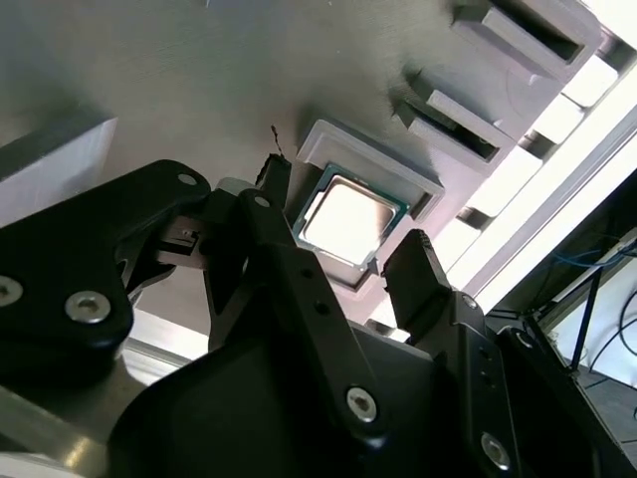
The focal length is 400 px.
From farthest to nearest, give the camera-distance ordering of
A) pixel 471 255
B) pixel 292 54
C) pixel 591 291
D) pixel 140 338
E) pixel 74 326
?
pixel 591 291 > pixel 140 338 > pixel 471 255 > pixel 292 54 > pixel 74 326

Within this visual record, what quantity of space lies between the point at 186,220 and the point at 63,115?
95 millimetres

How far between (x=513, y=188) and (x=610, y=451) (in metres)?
0.115

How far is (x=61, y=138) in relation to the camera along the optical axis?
128 millimetres

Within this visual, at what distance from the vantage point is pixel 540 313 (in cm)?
117.6

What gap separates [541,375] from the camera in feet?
0.314

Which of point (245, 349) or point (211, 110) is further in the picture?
point (211, 110)

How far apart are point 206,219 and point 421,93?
0.278ft

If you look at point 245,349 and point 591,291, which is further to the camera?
point 591,291

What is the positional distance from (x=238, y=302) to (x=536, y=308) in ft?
4.230

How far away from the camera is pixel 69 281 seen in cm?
6.5

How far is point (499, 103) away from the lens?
0.146 m

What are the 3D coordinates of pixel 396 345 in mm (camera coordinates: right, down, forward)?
(18, 25, 90)

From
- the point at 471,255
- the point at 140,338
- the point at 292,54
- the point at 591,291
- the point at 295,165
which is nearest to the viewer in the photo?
the point at 292,54

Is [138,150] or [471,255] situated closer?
[138,150]

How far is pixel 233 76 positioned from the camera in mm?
143

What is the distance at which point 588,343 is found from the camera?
1.215 metres

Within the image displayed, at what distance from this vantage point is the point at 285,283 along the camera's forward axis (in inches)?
3.25

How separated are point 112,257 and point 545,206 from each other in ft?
0.579

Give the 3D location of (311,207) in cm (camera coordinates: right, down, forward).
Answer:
(-0.3, -1.2, 15.7)

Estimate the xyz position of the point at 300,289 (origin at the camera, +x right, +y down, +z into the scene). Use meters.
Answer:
(-0.004, 0.011, 0.081)

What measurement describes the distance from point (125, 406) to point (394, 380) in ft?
0.161

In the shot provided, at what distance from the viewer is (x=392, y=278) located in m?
0.145
